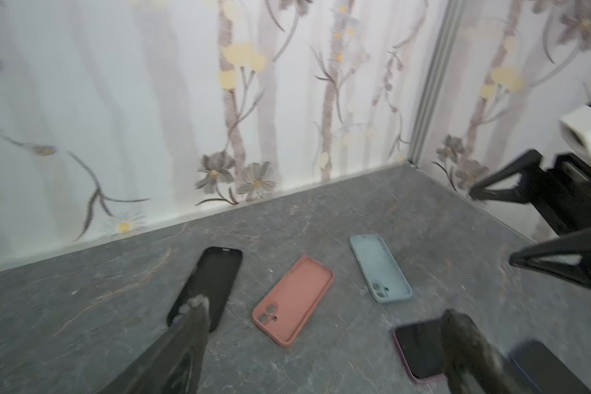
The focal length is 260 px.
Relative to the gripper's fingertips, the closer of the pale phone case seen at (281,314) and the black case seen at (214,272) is the pale phone case.
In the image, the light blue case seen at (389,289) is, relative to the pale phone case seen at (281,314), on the right.
